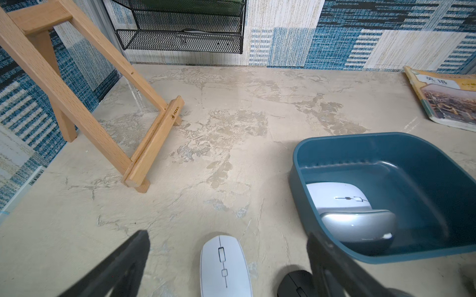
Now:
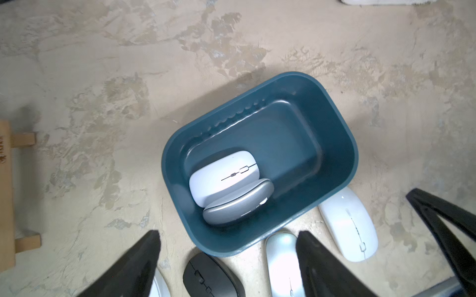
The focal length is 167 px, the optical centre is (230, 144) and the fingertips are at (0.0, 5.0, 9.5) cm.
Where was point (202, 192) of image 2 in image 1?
[318, 200]
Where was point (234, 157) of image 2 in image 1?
[346, 185]
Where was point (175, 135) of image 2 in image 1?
[305, 141]
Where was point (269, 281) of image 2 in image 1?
out of view
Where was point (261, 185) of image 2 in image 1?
[384, 212]
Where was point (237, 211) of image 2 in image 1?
[358, 230]
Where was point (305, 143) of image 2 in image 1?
[422, 209]
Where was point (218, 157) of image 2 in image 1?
[329, 181]
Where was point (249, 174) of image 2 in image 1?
[363, 206]
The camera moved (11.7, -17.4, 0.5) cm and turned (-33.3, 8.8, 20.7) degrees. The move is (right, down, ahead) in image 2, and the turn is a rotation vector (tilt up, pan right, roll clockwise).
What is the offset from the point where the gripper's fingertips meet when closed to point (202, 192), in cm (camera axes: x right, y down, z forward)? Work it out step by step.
Same point in image 1: (318, 200)
Lens distortion: small
With the camera's turn undone = (318, 200) rotated by (33.3, -8.8, -20.7) degrees = (285, 72)
Parallax in y = 72 − 192 = -120 px
Pixels from centre = 72 − 144 = -72 px
Depth = (focal length × move down − pixels from centre × move ahead) / parallax = (167 × (-17.4) − (-72) × 0.5) / (-120) = (-2905.8 − (-36)) / (-120) = -2869.8 / (-120) = 23.9 cm
Right of the camera ≈ -3.9 cm
Down from the camera ≈ 6.6 cm
Offset = (right, down, depth) − fingertips = (-3.9, 6.6, 23.9) − (0.0, 5.0, 9.5) = (-3.9, 1.6, 14.4) cm
Between the fingers? no
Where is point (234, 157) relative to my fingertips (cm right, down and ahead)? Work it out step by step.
Same point in image 1: (346, 185)
Lens distortion: small
With the camera's turn undone = (346, 185) rotated by (33.3, -8.8, -20.7) degrees = (309, 47)
Parallax in y = 47 − 157 = -110 px
Pixels from centre = 47 − 144 = -97 px
Depth = (focal length × move down − pixels from centre × move ahead) / parallax = (167 × (-17.4) − (-97) × 0.5) / (-110) = (-2905.8 − (-48.5)) / (-110) = -2857.3 / (-110) = 26.0 cm
Right of the camera = (x − centre x) × depth / focal length = (234 − 230) × 26.0 / 167 = 0.6 cm
Down from the camera = (y − centre y) × depth / focal length = (157 − 144) × 26.0 / 167 = 2.0 cm
Offset = (right, down, depth) − fingertips = (0.6, 2.0, 26.0) − (0.0, 5.0, 9.5) = (0.6, -3.0, 16.5) cm
Between the fingers? no
